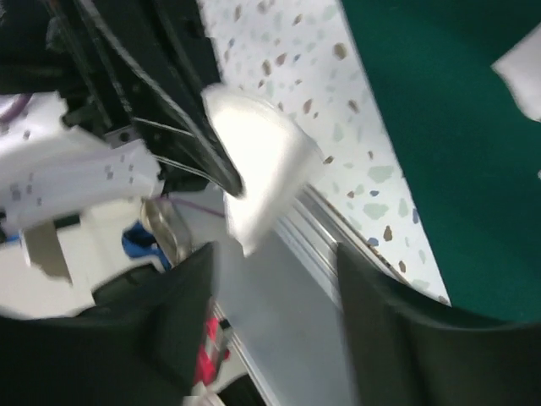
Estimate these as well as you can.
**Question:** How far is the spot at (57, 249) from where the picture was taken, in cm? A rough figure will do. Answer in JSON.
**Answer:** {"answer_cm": 98}

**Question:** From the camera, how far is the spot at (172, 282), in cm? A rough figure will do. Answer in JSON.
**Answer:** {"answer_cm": 9}

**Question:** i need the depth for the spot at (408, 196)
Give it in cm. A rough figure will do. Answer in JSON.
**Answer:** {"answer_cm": 33}

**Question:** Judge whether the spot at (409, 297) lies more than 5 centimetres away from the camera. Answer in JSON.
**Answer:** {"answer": true}

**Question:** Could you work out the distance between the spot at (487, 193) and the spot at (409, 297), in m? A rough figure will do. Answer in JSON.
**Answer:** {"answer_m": 0.23}

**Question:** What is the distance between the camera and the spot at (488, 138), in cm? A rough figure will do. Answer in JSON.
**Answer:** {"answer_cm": 26}

